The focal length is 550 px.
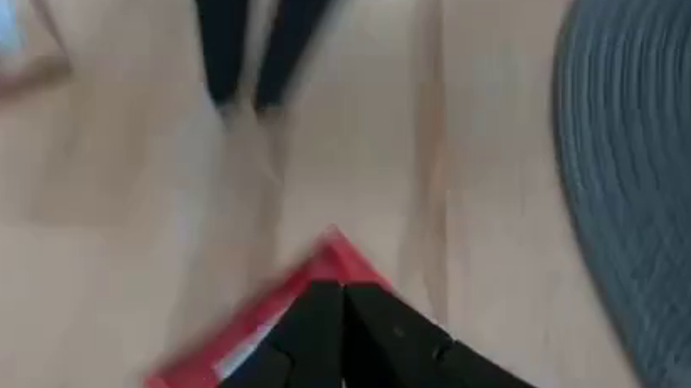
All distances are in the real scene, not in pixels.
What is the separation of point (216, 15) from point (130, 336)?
83mm

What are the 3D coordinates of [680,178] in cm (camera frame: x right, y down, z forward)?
(9.7, -0.4, 17.1)

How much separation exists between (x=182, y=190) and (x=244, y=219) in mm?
21

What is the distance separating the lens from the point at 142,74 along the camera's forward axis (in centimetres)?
18.1

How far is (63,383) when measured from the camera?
0.425ft

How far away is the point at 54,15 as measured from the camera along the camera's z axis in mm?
193

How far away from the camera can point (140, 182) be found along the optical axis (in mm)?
160

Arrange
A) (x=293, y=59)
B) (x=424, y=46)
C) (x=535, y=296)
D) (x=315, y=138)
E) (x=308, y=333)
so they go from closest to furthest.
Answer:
(x=308, y=333), (x=293, y=59), (x=535, y=296), (x=315, y=138), (x=424, y=46)

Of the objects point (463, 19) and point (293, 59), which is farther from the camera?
point (463, 19)

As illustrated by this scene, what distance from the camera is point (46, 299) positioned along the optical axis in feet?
0.46

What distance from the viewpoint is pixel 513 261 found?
0.15 m

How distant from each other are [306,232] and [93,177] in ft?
0.22

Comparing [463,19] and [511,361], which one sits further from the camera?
[463,19]

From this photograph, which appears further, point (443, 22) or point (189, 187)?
point (443, 22)

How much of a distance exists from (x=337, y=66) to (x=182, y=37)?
5.6cm

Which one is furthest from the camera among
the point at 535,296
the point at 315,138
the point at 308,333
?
the point at 315,138

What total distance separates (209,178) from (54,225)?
47 mm

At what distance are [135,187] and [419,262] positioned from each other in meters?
0.09

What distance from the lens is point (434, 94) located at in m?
0.18

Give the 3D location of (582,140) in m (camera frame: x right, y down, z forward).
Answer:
(0.072, -0.016, 0.176)

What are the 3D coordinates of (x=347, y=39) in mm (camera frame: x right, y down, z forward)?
(0, -54, 193)

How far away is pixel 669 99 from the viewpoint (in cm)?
18.6

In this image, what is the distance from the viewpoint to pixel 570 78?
18.9cm
